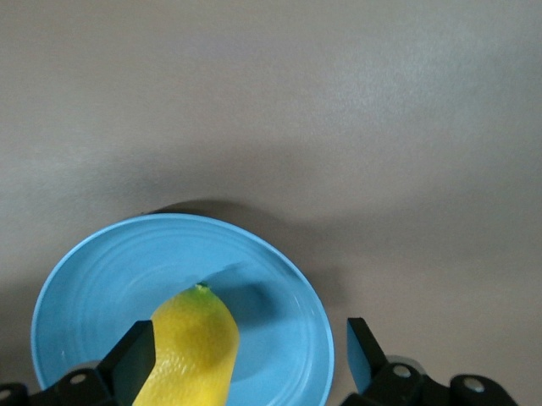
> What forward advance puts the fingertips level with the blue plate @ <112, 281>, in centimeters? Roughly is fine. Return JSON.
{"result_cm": 5}
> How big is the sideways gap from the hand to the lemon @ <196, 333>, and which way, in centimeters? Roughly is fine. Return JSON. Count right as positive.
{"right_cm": -3}
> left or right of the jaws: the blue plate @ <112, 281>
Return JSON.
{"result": "left"}
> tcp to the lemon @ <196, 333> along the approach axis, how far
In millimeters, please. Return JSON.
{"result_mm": 16}
